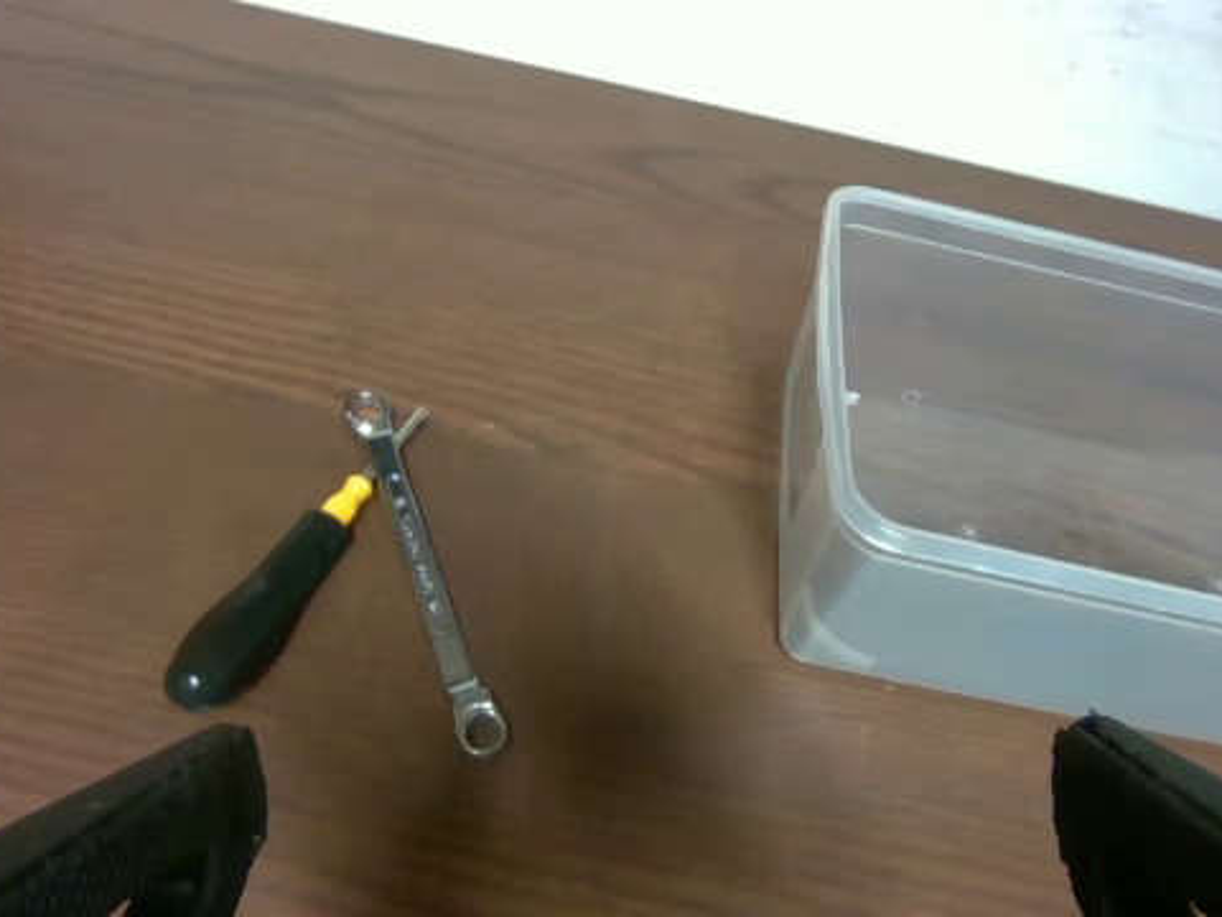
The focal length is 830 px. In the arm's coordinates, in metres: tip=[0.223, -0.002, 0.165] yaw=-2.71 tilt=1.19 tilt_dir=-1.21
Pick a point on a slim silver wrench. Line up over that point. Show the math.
Slim silver wrench: pixel (479, 717)
Spot straight below the gripper: below the picture
Error right in the picture ≈ -0.029 m
Error up in the picture ≈ 0.081 m
Picture right, in the arm's axes = (cos(yaw), sin(yaw)) = (cos(-2.71), sin(-2.71)) = (-0.908, -0.418)
Picture up, in the arm's axes = (-sin(yaw), cos(yaw)) = (0.418, -0.908)
Move = error right × picture right + error up × picture up = -0.029 × (-0.908, -0.418) + 0.081 × (0.418, -0.908) = (0.060, -0.061) m
Target = tip + move = (0.223, -0.002) + (0.060, -0.061) = (0.283, -0.063) m
Distance to move = √(0.060² + (-0.061)²) = 0.086 m
Lined up before moving (within 0.02 m)? 0.086 ≥ 0.02, so no
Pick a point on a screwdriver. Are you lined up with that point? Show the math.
Screwdriver: pixel (235, 640)
Spot straight below the gripper: below the picture
Error right in the picture ≈ -0.110 m
Error up in the picture ≈ 0.094 m
Picture right, in the arm's axes = (cos(yaw), sin(yaw)) = (cos(-2.71), sin(-2.71)) = (-0.908, -0.418)
Picture up, in the arm's axes = (-sin(yaw), cos(yaw)) = (0.418, -0.908)
Move = error right × picture right + error up × picture up = -0.110 × (-0.908, -0.418) + 0.094 × (0.418, -0.908) = (0.139, -0.039) m
Target = tip + move = (0.223, -0.002) + (0.139, -0.039) = (0.362, -0.041) m
Distance to move = √(0.139² + (-0.039)²) = 0.144 m
Lined up (within 0.02 m)? 0.144 ≥ 0.02, so no
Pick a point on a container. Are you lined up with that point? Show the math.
Container: pixel (1129, 444)
Spot straight below the gripper: below the picture
Error right in the picture ≈ 0.271 m
Error up in the picture ≈ 0.249 m
Picture right, in the arm's axes = (cos(yaw), sin(yaw)) = (cos(-2.71), sin(-2.71)) = (-0.908, -0.418)
Picture up, in the arm's axes = (-sin(yaw), cos(yaw)) = (0.418, -0.908)
Move = error right × picture right + error up × picture up = 0.271 × (-0.908, -0.418) + 0.249 × (0.418, -0.908) = (-0.142, -0.339) m
Target = tip + move = (0.223, -0.002) + (-0.142, -0.339) = (0.081, -0.341) m
Distance to move = √((-0.142)² + (-0.339)²) = 0.368 m
Lined up (within 0.02 m)? 0.368 ≥ 0.02, so no
